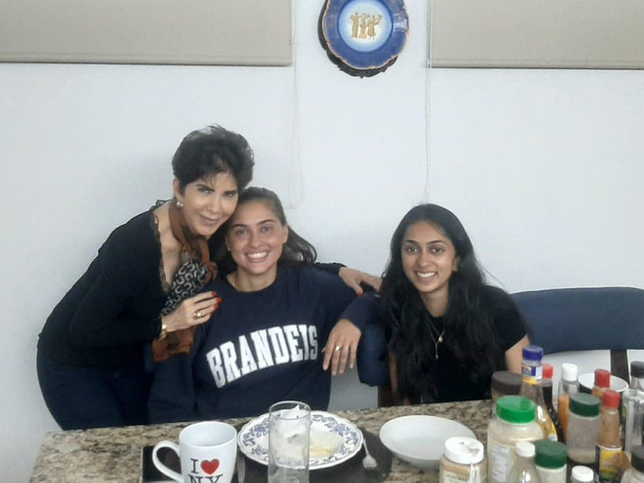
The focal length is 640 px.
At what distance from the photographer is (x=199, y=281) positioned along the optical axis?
146 cm

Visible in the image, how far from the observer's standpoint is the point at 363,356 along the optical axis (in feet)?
4.89

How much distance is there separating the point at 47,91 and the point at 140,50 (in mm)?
223

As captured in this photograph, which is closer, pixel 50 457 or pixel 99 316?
pixel 50 457

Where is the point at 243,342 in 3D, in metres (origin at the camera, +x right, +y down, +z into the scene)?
(-0.18, 0.23, 1.47)

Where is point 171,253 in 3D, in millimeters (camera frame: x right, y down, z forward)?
(-336, 28, 1418)

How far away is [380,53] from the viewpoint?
60.3 inches

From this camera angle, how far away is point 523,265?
1.70 meters

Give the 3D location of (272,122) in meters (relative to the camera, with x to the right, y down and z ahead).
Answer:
(-0.12, -0.28, 1.51)

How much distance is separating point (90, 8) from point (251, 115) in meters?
0.42

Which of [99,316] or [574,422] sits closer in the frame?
[574,422]

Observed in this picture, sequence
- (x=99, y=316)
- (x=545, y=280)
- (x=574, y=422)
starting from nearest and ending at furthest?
1. (x=574, y=422)
2. (x=99, y=316)
3. (x=545, y=280)

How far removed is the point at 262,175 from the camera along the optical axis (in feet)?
4.95

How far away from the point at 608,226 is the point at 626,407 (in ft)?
2.62

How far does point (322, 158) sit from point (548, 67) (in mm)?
633

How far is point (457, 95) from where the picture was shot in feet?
5.25

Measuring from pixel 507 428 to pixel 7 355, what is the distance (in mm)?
1154

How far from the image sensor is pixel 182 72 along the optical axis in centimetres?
145

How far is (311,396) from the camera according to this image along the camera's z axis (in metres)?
1.52

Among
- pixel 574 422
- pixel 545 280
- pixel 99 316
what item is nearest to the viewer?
pixel 574 422

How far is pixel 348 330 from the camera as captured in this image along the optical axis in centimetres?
148

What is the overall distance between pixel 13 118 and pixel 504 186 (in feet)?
3.91
